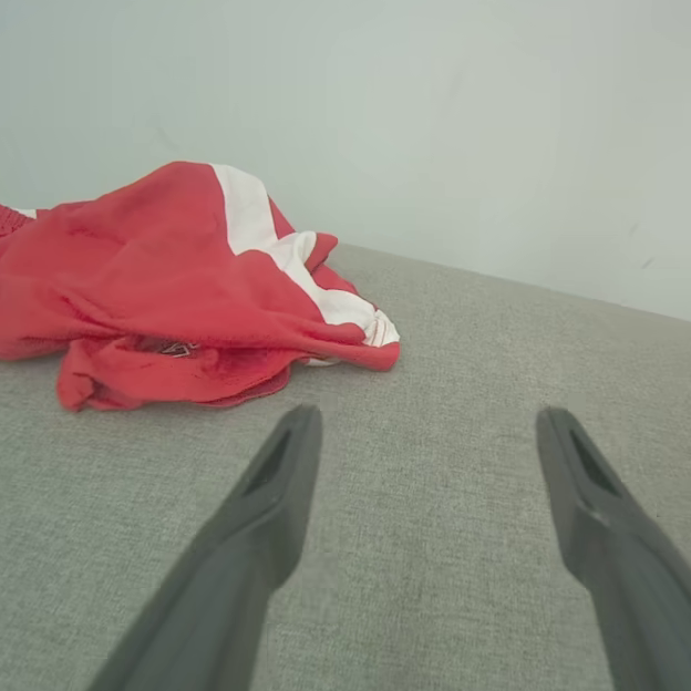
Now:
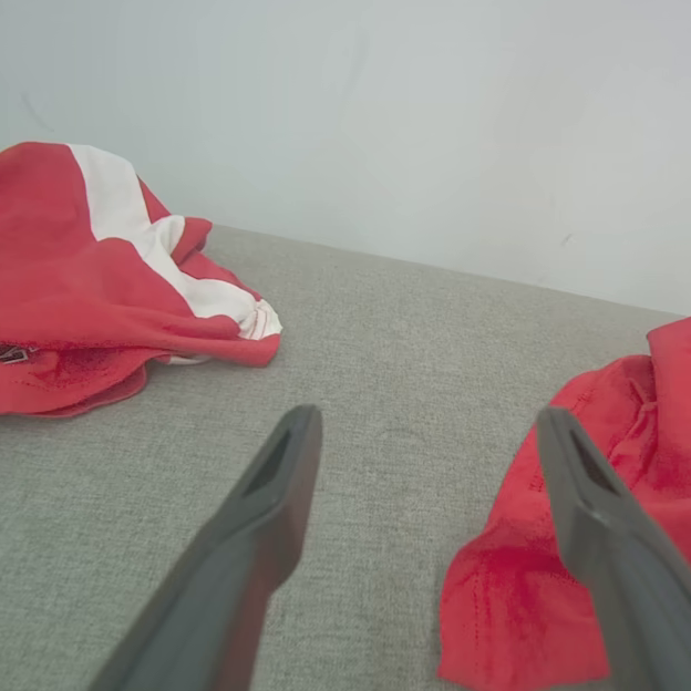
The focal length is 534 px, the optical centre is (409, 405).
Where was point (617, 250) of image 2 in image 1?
out of view
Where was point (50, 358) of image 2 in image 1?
[212, 354]
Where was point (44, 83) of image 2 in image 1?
[172, 105]
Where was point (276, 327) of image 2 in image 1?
[394, 335]
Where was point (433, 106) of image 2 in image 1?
[530, 130]
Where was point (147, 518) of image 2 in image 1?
hidden
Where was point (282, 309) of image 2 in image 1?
[397, 319]
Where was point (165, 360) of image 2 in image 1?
[305, 361]
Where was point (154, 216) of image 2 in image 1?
[281, 231]
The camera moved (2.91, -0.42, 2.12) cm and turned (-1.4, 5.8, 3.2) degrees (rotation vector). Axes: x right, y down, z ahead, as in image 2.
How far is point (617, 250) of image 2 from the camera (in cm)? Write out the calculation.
Same point in image 1: out of view, so can't triangulate
Estimated depth ≈ 63.3 cm
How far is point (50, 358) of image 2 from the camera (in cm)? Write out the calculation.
Same point in image 1: (212, 354)
Lens distortion: too large to triangulate
Estimated depth ≈ 21.5 cm
